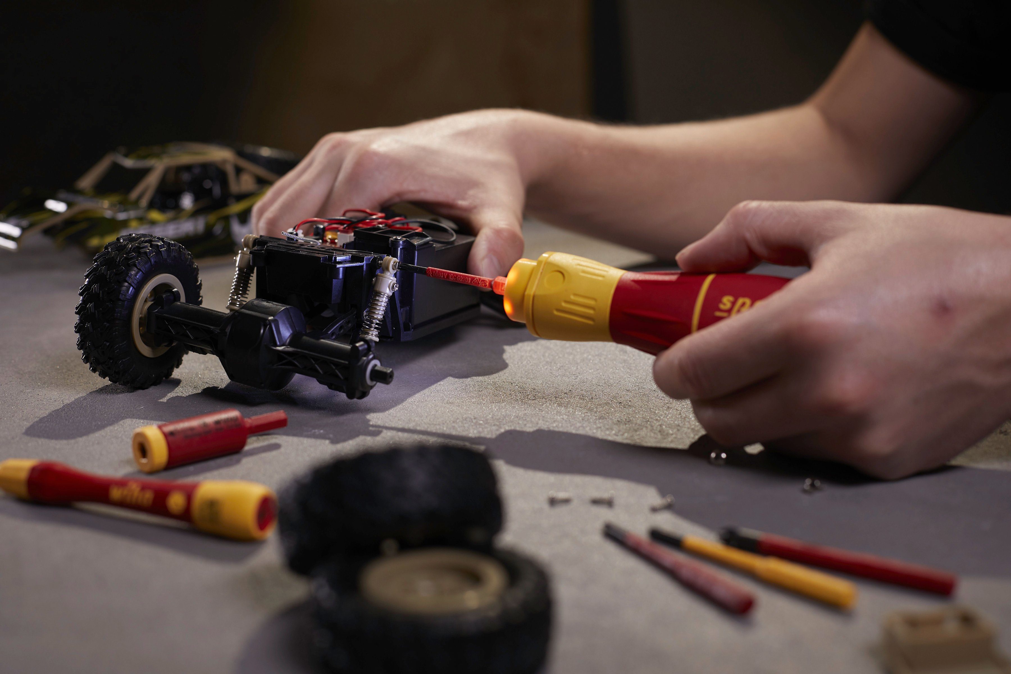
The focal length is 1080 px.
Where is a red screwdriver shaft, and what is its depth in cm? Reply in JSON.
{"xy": [458, 277], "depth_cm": 44.6}
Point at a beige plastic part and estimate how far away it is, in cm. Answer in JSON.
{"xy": [434, 581], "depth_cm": 28.6}
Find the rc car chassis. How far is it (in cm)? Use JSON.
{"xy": [284, 311], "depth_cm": 42.7}
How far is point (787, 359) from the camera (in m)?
0.348
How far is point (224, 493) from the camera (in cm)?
32.6
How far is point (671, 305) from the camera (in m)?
0.382
